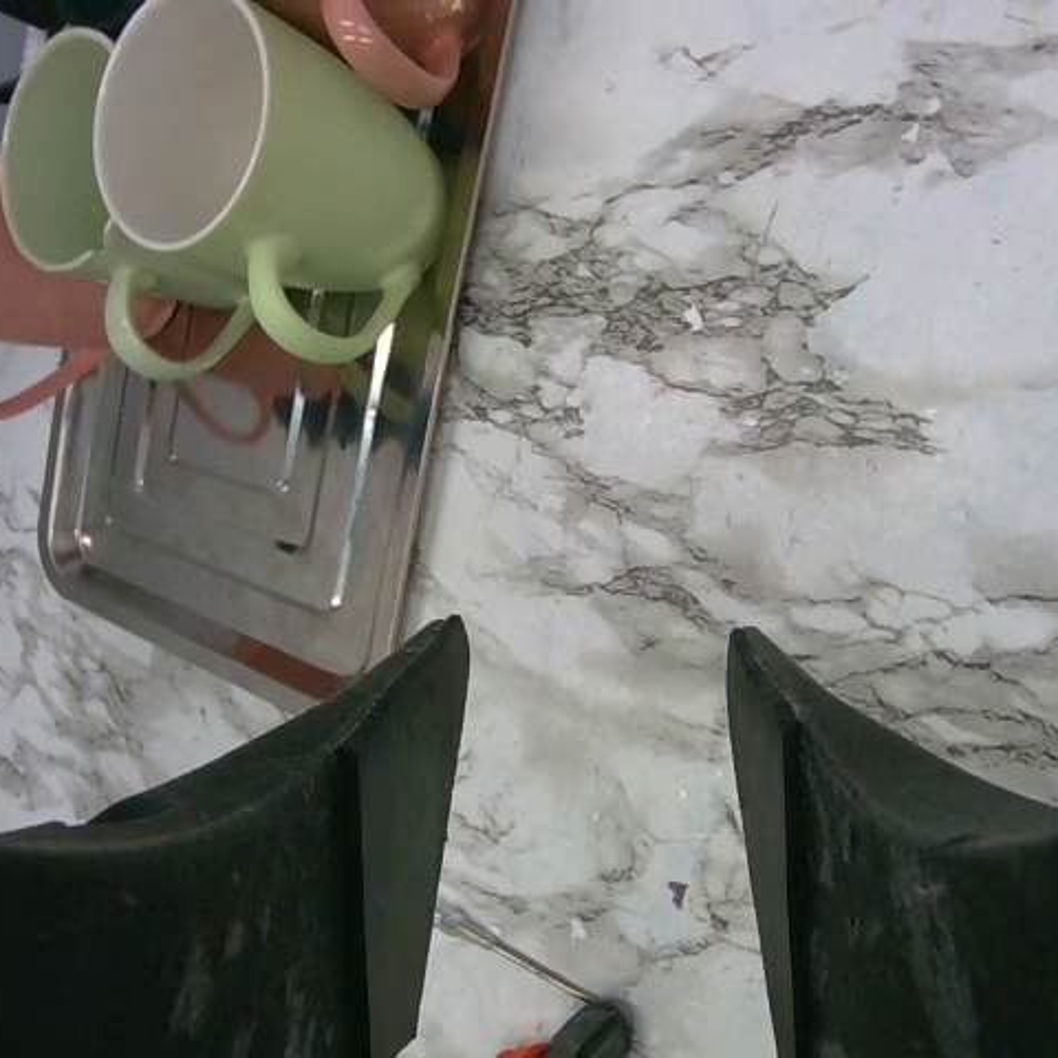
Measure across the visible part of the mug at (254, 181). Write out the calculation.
Physical size ≈ 7.8 cm
Opposite edges: (196, 264), (338, 62)
Size in the image = √((338 − 196)² + (264 − 62)²) = 247 px
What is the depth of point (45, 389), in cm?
41.8
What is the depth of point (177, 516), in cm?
42.4
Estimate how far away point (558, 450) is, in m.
0.32
